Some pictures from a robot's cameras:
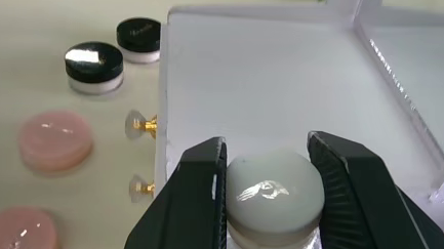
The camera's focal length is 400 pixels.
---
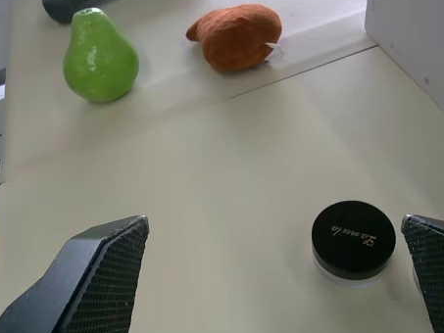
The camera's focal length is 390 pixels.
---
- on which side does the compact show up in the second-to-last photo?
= left
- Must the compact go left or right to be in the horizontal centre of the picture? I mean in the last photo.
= left
